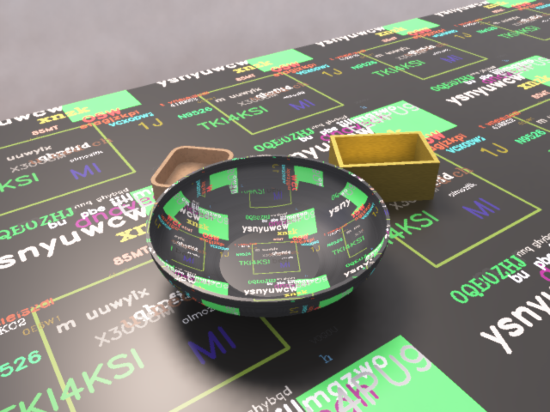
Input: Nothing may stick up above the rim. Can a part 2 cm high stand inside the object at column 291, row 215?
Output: yes
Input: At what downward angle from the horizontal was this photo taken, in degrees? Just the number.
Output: 35
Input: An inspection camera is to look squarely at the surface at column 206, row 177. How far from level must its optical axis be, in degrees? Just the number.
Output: 13
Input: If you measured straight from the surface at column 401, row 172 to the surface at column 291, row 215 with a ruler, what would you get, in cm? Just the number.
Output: 10
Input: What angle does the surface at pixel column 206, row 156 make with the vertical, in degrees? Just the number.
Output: 0
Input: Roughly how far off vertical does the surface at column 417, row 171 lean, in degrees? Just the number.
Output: 0
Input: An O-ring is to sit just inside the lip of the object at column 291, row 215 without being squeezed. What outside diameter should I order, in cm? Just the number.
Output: 16
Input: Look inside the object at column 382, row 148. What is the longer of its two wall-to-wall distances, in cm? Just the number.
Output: 7
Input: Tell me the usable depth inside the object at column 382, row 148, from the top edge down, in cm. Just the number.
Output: 3
